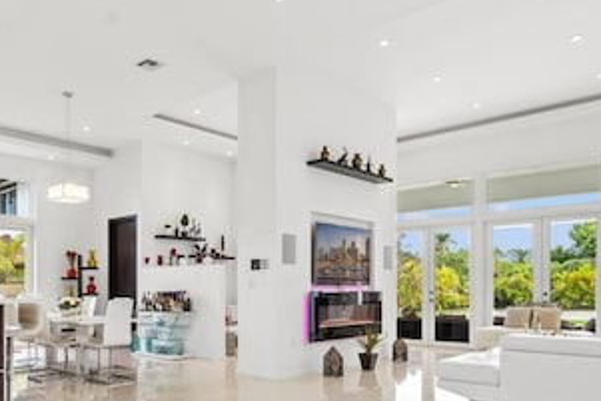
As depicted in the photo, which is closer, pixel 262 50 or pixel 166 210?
pixel 262 50

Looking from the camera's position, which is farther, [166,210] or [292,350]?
[166,210]

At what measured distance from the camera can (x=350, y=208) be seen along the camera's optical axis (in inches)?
320

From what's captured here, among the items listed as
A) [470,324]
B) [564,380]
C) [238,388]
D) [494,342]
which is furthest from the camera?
[470,324]

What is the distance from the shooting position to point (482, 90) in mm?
8712

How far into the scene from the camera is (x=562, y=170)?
395 inches

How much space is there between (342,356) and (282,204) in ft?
6.85

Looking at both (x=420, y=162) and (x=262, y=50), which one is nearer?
(x=262, y=50)

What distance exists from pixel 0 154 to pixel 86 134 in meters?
1.60

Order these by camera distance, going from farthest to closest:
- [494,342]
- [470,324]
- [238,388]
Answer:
[470,324]
[494,342]
[238,388]

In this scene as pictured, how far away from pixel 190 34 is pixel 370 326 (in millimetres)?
4356

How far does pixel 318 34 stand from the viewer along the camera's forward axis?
6308 mm

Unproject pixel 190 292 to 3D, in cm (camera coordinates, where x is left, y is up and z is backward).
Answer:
(165, -137, -842)

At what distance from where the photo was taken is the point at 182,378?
6467mm

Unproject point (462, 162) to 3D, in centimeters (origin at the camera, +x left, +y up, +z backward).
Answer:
(-266, 57, -1071)

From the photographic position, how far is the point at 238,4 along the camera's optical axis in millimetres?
5535

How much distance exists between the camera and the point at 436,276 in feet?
35.3

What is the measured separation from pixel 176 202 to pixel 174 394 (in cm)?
552

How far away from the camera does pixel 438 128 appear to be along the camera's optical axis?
34.3ft

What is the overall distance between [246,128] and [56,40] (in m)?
2.36

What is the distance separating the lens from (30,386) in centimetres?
563

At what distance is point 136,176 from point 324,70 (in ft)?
13.6

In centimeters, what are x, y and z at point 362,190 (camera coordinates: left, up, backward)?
(-80, 10, -844)
